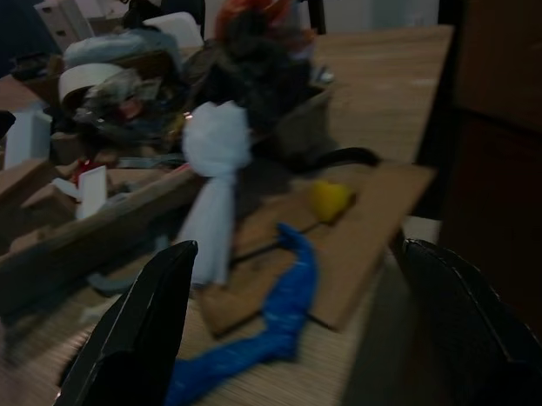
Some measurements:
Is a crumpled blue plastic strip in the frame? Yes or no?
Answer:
yes
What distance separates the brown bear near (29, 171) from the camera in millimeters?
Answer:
not found
